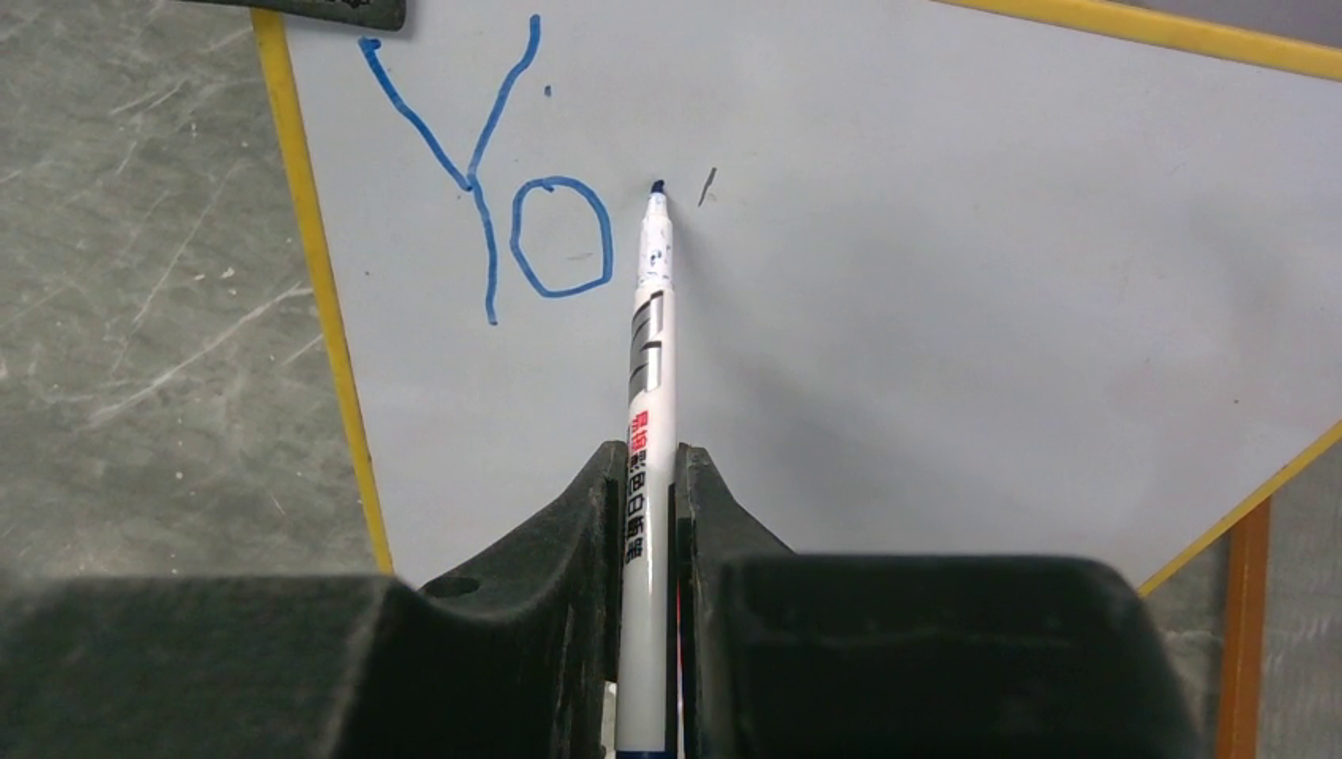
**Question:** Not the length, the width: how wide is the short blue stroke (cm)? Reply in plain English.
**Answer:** Approximately 2.8 cm.

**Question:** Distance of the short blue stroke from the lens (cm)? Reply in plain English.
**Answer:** Maybe 17.4 cm.

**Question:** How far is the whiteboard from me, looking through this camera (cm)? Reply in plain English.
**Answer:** About 19.4 cm.

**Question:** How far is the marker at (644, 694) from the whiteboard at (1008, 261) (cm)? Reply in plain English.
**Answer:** Roughly 15.5 cm.

